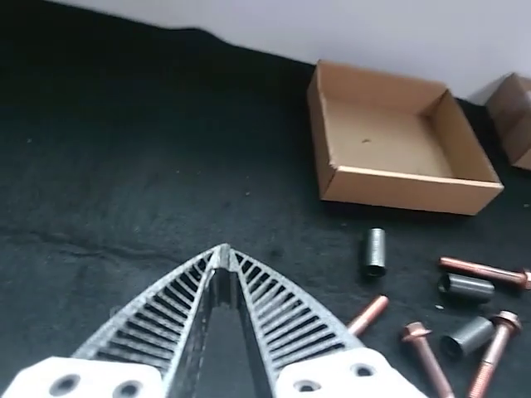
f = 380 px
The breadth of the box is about 0.15 metres.
